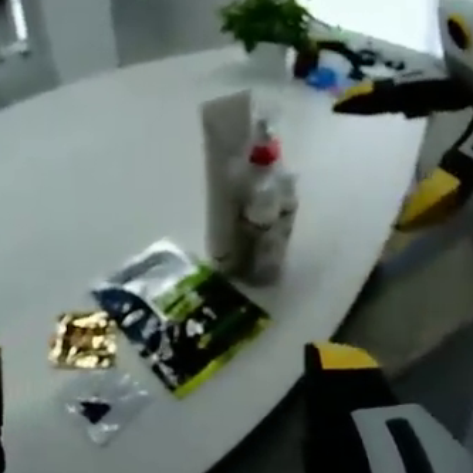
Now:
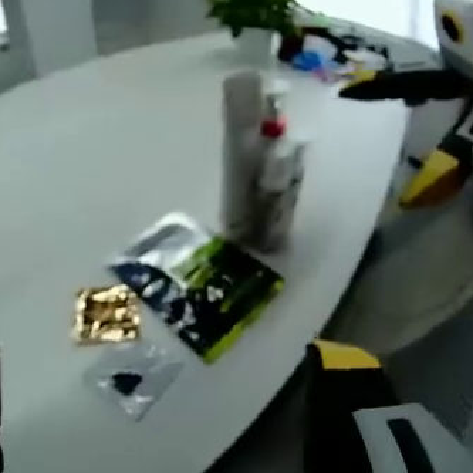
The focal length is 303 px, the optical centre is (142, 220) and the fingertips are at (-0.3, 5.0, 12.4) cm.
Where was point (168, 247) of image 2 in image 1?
[153, 276]
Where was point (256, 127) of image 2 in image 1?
[244, 154]
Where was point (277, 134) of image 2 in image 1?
[269, 161]
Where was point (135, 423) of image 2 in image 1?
[103, 449]
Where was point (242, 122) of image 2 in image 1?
[227, 149]
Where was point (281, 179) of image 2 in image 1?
[270, 210]
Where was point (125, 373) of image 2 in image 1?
[93, 401]
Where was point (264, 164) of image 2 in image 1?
[252, 193]
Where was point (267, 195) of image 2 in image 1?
[254, 227]
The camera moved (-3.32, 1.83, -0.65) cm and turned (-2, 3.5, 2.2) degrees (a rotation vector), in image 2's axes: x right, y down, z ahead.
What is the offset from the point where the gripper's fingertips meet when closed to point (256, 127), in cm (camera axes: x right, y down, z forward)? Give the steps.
Match in image 1: (244, 154)
Lens distortion: too large to triangulate
Estimated depth ~ 23.8 cm
Right of the camera ~ 9.8 cm
Down from the camera ~ -8.0 cm
Offset = (right, down, depth) - fingertips = (9.8, -8.0, 23.8) - (-0.3, 5.0, 12.4) = (10.1, -13.0, 11.4) cm
Would the fingertips close on that exact spot? no
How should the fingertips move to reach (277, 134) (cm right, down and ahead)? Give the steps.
Match in image 1: (269, 161)
Lens distortion: too large to triangulate
Estimated depth ~ 25.9 cm
Right of the camera ~ 12.9 cm
Down from the camera ~ -8.2 cm
Offset = (right, down, depth) - fingertips = (12.9, -8.2, 25.9) - (-0.3, 5.0, 12.4) = (13.2, -13.2, 13.5) cm
Would the fingertips close on that exact spot? no
